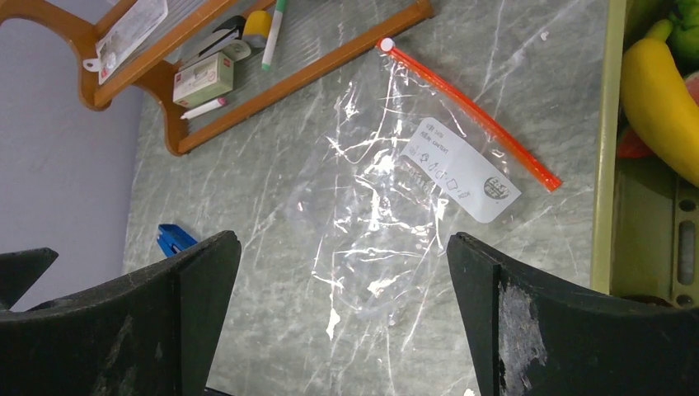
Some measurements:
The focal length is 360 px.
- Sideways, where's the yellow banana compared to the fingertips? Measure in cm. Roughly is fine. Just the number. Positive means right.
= +22
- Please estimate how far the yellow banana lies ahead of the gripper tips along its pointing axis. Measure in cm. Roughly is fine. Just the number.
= 13
